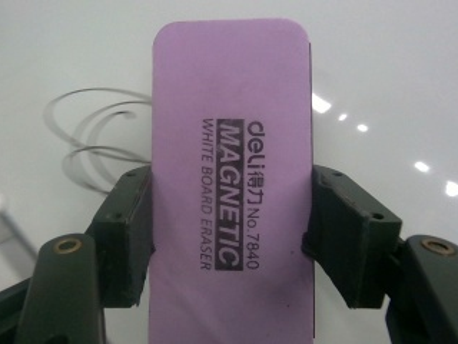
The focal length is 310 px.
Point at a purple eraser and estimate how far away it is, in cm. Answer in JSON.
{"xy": [231, 268], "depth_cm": 8.9}
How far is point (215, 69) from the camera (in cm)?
8.8
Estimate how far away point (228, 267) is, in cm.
9.0
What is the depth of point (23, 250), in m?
0.18
